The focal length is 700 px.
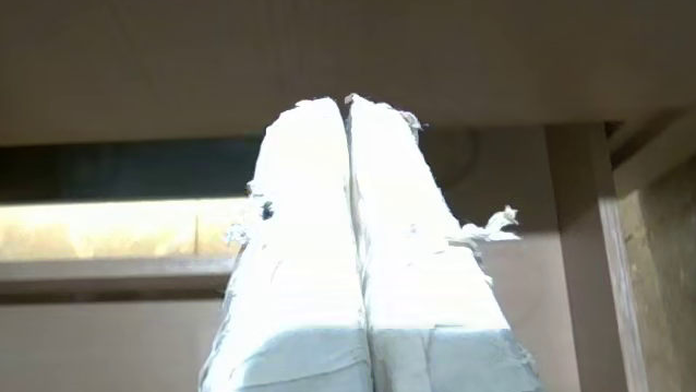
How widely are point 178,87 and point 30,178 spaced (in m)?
0.402

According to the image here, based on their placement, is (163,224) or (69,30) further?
(163,224)

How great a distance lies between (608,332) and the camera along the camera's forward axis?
65.1 centimetres

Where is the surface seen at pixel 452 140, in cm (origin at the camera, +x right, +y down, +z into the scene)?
(11.1, -6.1, 77.9)

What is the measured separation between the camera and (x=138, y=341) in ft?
2.326

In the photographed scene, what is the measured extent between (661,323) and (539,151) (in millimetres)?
231

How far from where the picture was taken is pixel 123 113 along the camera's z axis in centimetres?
49.7

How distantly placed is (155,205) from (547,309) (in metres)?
0.429

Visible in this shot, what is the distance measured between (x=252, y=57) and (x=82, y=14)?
10.6cm

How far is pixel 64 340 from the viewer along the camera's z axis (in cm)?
70.5

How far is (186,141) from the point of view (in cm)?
78.2

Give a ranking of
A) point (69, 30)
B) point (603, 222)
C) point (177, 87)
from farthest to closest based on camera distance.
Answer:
point (603, 222) → point (177, 87) → point (69, 30)

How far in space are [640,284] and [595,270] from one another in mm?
202

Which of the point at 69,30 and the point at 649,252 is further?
the point at 649,252

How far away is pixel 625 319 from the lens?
0.634 m

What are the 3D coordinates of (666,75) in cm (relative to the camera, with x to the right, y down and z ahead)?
(21.6, -8.3, 49.8)

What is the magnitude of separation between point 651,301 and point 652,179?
0.488 ft

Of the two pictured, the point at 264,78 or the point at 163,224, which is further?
the point at 163,224

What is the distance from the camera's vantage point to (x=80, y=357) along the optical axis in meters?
0.702

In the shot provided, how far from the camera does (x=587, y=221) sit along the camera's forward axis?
2.254 feet

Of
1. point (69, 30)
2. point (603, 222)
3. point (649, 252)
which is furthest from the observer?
point (649, 252)

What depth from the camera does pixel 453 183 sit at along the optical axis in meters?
0.770

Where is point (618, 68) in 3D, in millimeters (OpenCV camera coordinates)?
(177, -85, 480)
